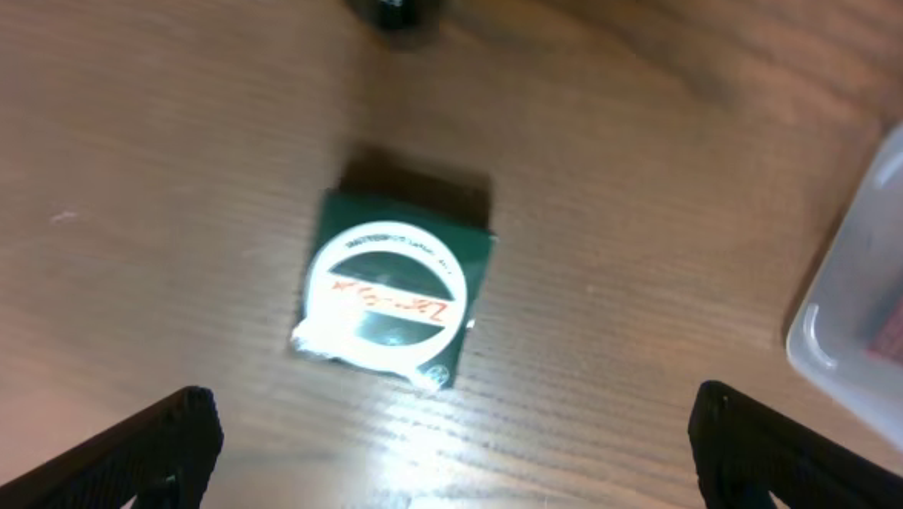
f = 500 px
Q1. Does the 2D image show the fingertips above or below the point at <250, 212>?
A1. Below.

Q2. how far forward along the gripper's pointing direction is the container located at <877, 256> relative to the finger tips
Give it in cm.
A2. 11.0 cm.

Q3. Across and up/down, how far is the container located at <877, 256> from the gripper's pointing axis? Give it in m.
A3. 0.181 m right / 0.026 m down.

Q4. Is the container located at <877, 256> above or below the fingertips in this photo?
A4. Above.

